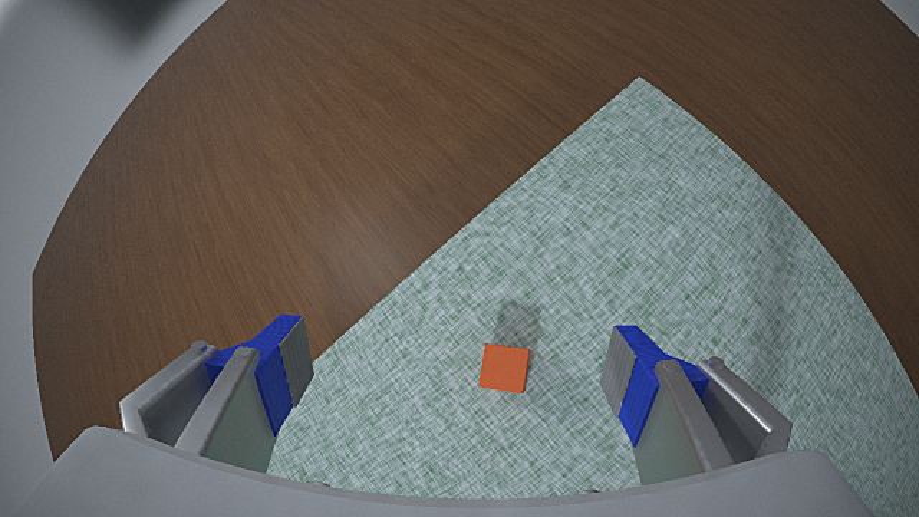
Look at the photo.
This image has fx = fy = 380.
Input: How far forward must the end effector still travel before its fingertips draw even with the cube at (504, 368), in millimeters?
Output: 236
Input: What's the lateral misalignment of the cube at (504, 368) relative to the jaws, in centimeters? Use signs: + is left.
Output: -5
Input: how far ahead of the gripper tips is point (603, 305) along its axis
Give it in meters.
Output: 0.30
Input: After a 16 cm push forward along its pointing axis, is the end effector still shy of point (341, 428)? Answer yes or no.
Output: Yes.
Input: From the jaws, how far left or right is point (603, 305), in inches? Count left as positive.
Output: -7
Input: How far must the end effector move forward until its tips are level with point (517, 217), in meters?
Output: 0.38
